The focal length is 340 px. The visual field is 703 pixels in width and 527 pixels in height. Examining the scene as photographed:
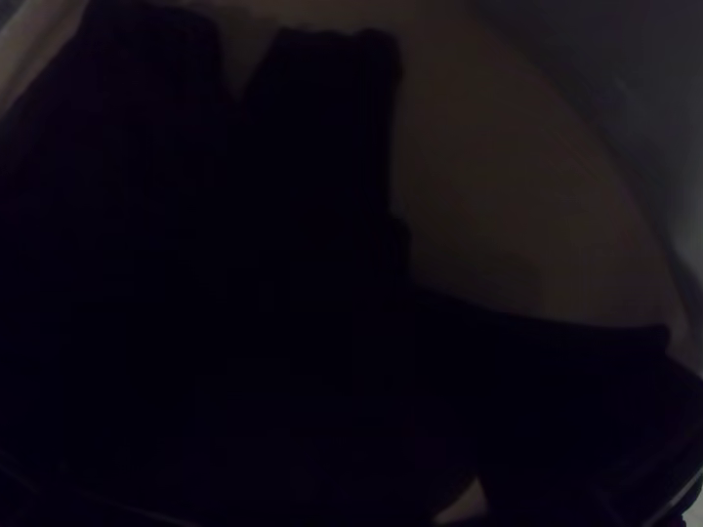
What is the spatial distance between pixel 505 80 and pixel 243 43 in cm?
21.6

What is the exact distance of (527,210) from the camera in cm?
21.7

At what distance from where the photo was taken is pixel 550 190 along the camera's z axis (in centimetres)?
21.7

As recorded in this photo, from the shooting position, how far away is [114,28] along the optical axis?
197 mm

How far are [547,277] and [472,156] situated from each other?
104mm

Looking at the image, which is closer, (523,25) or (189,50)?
(189,50)

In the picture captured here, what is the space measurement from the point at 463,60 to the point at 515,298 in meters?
0.185

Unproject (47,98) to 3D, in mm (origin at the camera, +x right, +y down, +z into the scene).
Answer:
(-313, -161, 205)

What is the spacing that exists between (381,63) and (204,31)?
0.149 metres

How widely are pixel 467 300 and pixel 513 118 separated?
5.55 inches

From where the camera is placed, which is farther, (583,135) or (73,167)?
(583,135)

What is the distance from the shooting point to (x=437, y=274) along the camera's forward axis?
0.706ft

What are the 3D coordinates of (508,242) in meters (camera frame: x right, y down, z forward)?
(0.110, -0.012, 0.216)

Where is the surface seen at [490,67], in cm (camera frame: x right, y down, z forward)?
(11.6, -15.2, 22.0)

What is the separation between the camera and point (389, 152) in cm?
21.7

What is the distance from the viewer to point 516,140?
21.8 centimetres

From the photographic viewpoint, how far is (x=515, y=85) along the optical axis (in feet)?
0.720

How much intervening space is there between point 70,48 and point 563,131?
0.491 metres

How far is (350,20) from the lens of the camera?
0.220 metres

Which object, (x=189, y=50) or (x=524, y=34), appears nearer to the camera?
(x=189, y=50)

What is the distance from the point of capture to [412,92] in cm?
21.8
